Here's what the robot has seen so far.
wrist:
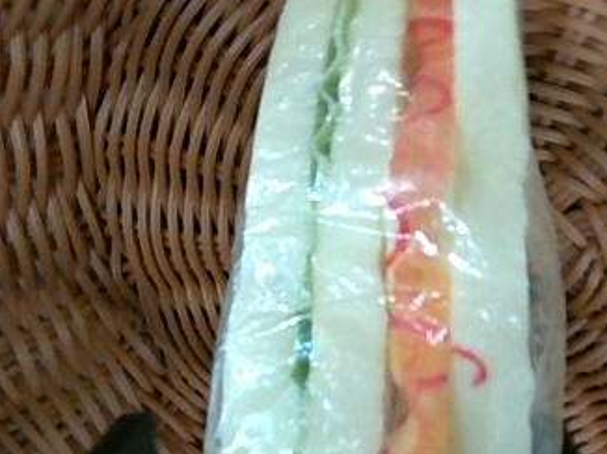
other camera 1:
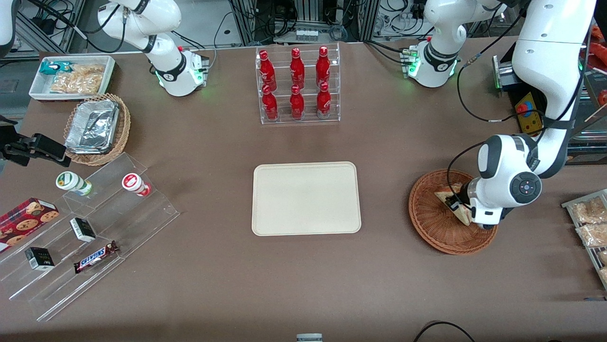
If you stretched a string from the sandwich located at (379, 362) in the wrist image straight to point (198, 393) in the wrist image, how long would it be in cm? 12.0
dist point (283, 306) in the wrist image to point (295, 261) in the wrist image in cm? 0.8
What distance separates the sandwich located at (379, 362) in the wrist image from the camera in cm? 10.8
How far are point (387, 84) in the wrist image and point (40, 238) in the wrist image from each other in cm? 11.1
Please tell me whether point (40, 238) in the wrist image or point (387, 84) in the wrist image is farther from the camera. point (40, 238) in the wrist image
